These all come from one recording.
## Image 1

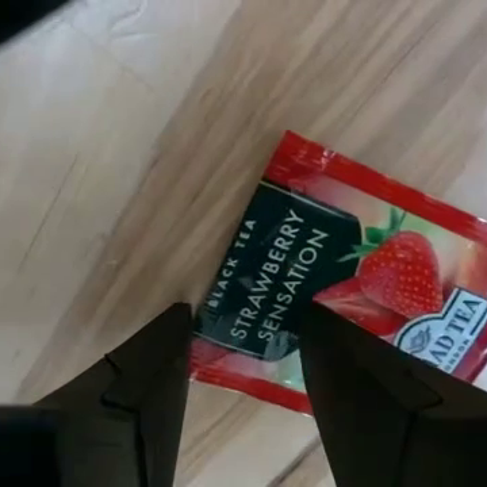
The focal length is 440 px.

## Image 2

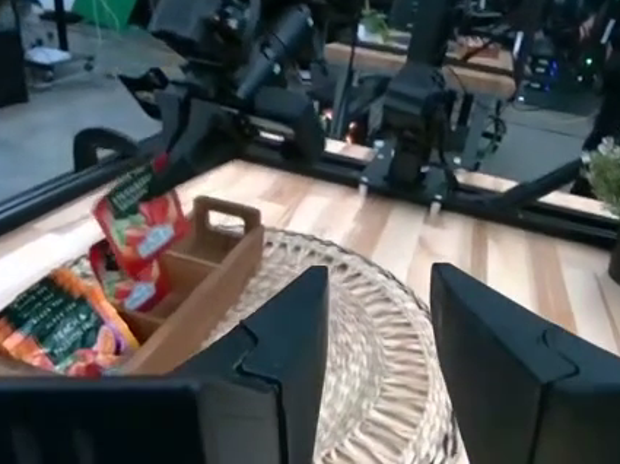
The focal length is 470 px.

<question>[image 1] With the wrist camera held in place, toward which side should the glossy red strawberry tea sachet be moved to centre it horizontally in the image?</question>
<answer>Left.</answer>
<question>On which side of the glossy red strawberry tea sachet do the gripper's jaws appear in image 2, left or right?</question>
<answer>Right.</answer>
